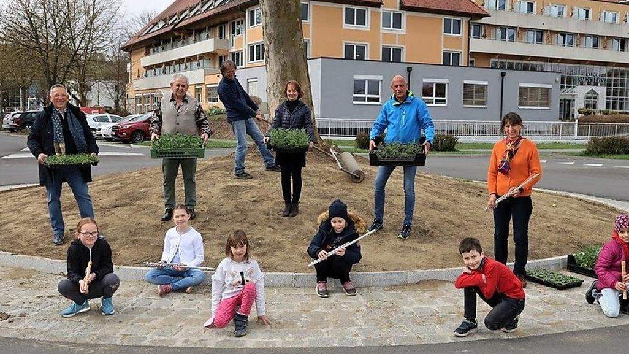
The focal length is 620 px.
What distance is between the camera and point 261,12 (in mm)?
10785

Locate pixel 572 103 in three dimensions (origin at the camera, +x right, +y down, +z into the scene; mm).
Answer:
(27214, -7701, 64899)

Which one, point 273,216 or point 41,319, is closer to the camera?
point 41,319

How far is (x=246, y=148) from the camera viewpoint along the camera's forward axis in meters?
10.3

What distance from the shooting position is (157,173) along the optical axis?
36.1ft

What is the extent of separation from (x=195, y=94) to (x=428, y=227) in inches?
2014

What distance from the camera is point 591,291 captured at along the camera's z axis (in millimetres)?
6205

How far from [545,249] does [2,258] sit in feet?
22.7

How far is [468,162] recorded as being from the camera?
24.5m

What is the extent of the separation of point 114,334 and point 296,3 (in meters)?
6.80

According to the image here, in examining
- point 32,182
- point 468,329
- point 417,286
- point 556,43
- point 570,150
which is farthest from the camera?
point 556,43

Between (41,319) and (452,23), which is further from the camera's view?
(452,23)

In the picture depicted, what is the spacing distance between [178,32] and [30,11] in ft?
54.8

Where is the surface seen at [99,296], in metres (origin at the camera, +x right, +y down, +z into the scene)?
(-2.01, 1.11, 5.81)

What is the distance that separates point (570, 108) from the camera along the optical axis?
65.1 m

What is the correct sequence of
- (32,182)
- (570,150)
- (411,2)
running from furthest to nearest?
(411,2) > (570,150) > (32,182)

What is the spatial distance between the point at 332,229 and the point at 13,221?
529 centimetres

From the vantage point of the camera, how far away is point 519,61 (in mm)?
63029

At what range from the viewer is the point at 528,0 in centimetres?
6317

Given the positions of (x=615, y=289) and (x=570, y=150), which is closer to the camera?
(x=615, y=289)

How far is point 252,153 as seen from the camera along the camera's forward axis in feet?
37.1

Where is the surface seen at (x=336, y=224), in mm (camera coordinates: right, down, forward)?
(225, 487, 6375)

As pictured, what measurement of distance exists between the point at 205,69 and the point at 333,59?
1962 centimetres
